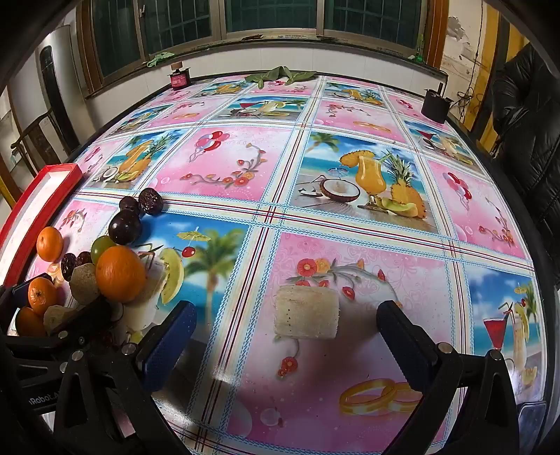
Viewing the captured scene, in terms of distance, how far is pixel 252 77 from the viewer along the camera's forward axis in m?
0.423

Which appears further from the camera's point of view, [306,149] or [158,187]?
[306,149]

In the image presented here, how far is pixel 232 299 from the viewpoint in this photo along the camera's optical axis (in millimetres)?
118

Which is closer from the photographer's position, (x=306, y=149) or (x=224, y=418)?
(x=224, y=418)

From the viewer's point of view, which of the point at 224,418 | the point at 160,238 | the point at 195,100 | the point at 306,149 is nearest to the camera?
the point at 224,418

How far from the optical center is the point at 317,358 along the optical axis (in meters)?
0.098

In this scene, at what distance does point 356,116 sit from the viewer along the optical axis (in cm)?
26.9

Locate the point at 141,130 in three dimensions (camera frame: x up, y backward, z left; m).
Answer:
(0.193, -0.277, 0.253)

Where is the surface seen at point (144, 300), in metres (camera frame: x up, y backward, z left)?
(-0.039, -0.114, 0.092)

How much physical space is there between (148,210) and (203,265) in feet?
0.237

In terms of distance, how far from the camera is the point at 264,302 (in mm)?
117

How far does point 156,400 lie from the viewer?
78mm

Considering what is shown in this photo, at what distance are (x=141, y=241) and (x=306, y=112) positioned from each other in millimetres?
267

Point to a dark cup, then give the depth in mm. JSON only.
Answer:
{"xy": [434, 104], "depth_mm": 289}

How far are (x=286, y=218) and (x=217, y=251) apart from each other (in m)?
0.053

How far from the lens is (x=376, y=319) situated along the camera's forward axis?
0.108m

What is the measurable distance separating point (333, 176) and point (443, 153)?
197 millimetres

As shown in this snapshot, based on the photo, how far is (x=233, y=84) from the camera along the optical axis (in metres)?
0.405
